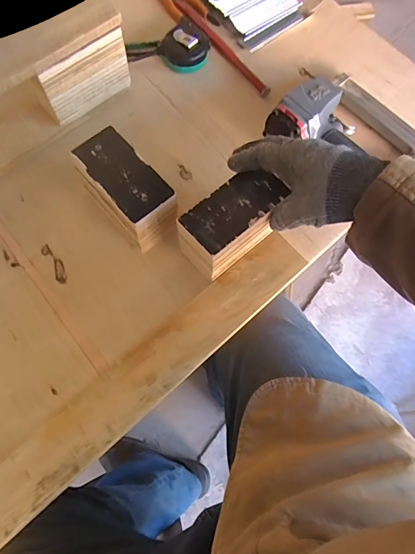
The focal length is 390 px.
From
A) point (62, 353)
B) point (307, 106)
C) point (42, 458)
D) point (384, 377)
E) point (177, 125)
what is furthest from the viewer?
point (384, 377)

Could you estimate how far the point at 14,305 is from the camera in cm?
46.2

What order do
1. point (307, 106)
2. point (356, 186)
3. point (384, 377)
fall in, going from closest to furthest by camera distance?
point (356, 186) → point (307, 106) → point (384, 377)

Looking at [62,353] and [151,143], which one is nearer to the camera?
[62,353]

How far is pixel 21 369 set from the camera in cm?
43.6

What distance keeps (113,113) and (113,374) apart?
0.360 meters

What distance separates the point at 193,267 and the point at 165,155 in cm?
17.1

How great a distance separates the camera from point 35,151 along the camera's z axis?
1.693 ft

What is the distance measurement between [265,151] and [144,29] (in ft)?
1.137

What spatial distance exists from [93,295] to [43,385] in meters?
0.114

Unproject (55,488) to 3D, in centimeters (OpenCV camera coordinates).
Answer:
(-15.0, 20.9, 38.7)

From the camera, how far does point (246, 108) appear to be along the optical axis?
0.564 m

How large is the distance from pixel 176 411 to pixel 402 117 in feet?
2.630

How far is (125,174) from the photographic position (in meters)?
0.429

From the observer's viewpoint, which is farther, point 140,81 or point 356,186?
point 140,81

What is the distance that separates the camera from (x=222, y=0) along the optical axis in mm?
597

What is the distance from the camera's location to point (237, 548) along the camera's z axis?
0.342 m

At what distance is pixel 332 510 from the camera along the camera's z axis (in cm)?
35.6

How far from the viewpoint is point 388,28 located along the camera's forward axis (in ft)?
4.575

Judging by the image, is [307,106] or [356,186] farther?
[307,106]

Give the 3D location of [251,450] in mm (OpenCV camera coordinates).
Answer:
(50, 197, 445)

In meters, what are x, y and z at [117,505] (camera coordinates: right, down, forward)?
(-0.142, 0.362, 0.618)

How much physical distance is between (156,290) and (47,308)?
0.424 ft
